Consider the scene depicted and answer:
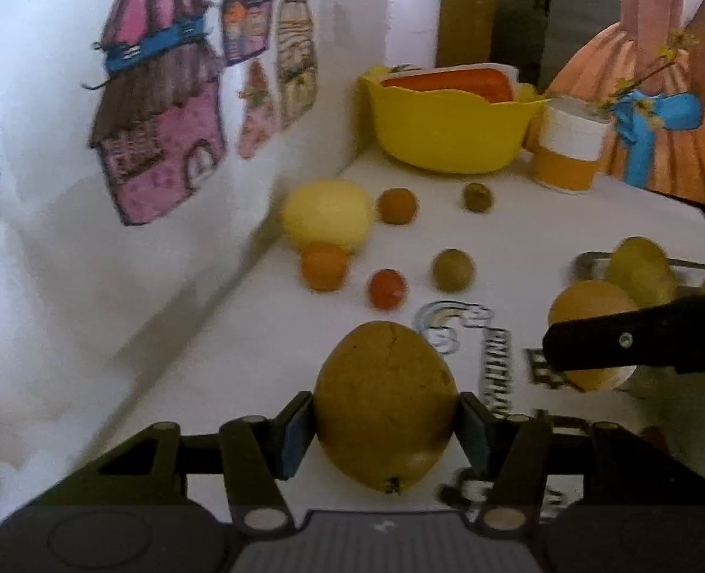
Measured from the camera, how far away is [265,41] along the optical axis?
20.8cm

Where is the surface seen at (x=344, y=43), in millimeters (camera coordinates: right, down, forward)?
(-12, -245, 360)

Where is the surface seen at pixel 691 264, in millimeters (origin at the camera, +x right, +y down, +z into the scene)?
(307, -24, 276)

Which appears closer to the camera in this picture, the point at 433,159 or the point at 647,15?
the point at 433,159

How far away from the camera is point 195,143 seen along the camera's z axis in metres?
0.180

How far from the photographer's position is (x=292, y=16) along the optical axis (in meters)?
0.238

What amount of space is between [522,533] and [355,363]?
3.59 inches

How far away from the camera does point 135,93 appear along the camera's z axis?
13.5 cm

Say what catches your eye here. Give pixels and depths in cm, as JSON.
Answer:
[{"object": "white table", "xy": [547, 229], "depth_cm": 34.1}, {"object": "brownish-yellow pear", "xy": [386, 407], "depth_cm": 12.4}]

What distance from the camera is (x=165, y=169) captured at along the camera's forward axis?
16.7cm

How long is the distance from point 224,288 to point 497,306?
0.176 meters

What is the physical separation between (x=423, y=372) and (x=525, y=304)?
0.151 meters

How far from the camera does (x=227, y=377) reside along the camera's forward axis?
19.8 centimetres

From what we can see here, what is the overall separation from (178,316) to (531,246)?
27.0cm

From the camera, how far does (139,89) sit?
136mm

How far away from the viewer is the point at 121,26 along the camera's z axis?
11.3 centimetres

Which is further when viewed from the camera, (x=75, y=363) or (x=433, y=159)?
(x=433, y=159)

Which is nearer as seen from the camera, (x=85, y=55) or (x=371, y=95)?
(x=85, y=55)
